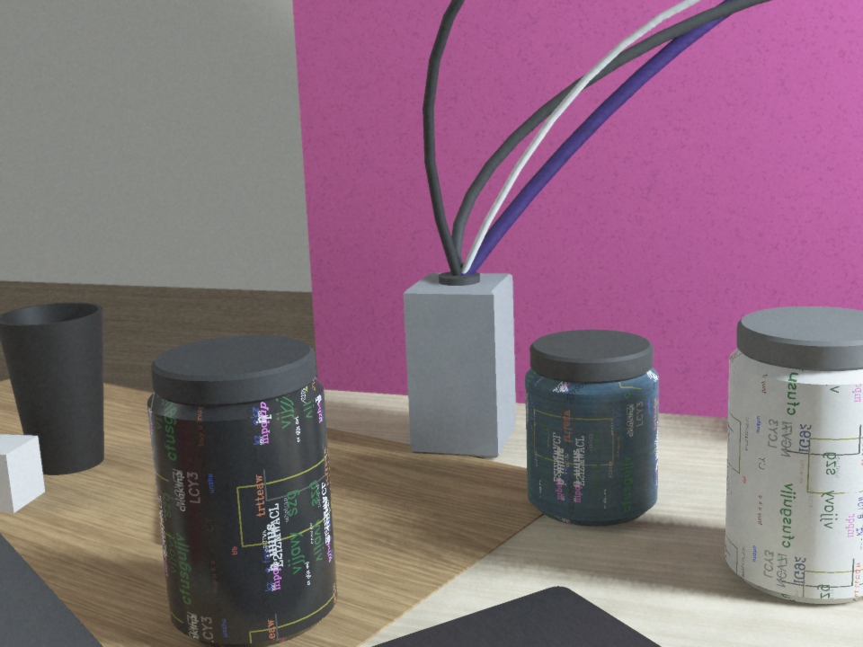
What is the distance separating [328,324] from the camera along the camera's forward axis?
1.264 metres

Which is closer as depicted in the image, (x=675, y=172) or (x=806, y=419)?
(x=806, y=419)

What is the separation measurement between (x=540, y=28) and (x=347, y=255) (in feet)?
1.070

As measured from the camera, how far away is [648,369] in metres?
0.655

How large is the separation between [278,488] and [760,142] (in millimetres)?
706

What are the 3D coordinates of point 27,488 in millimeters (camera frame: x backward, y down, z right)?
(-735, 110, -268)

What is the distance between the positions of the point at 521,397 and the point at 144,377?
3.347 metres

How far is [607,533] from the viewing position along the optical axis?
656 millimetres

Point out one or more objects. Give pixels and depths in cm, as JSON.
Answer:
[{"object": "cup", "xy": [58, 381], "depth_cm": 76.4}]

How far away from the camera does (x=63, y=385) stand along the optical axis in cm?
76.6

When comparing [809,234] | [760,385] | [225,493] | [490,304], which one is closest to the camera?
[225,493]

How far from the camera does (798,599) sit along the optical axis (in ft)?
1.849

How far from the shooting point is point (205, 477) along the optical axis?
515mm

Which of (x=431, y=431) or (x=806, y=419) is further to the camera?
(x=431, y=431)

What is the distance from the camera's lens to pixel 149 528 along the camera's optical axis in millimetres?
687

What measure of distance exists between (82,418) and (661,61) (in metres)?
0.478

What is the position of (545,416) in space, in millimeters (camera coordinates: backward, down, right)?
(-656, 55, 67)

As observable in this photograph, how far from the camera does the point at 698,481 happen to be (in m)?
0.729
